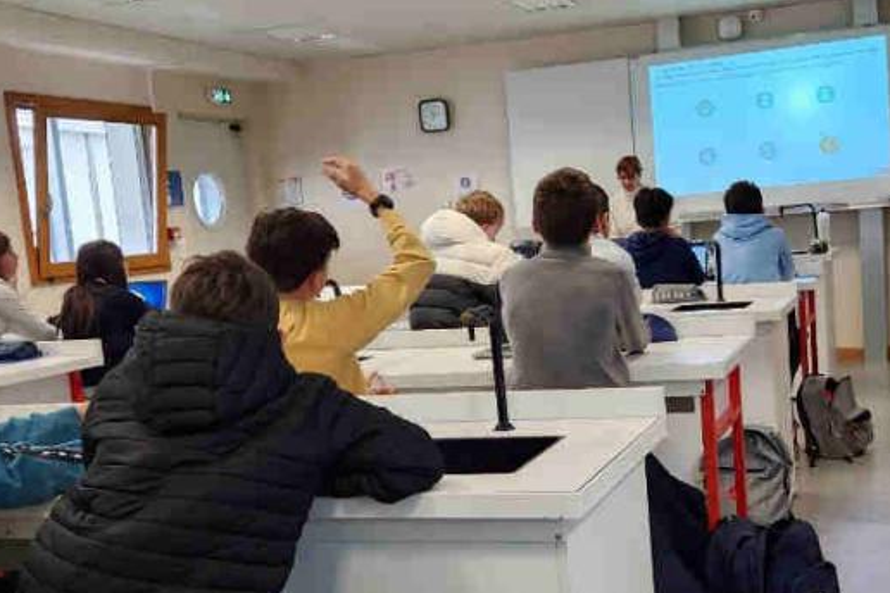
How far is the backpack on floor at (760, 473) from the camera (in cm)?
383.4
